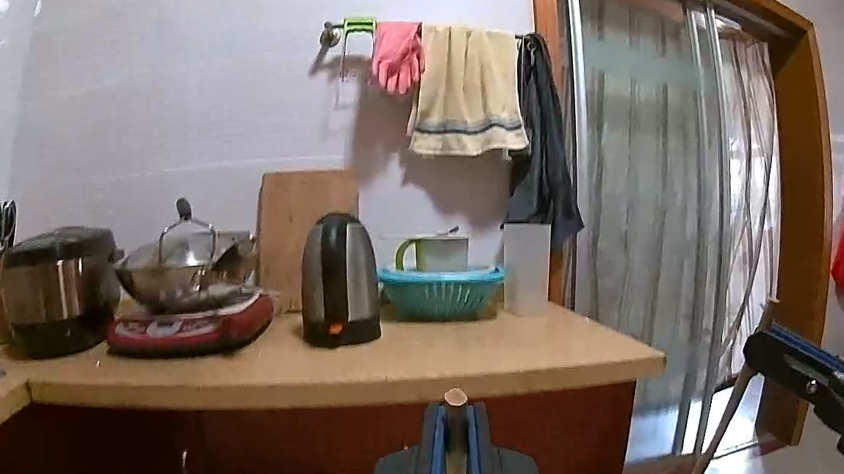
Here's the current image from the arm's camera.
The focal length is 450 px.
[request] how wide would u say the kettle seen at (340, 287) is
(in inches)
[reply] 5.4 in
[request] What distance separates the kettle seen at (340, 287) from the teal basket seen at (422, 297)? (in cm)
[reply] 22.8 cm
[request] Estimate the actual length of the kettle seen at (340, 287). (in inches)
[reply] 9.1 in
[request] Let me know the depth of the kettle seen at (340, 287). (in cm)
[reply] 76.2 cm
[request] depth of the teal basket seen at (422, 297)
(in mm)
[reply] 951 mm
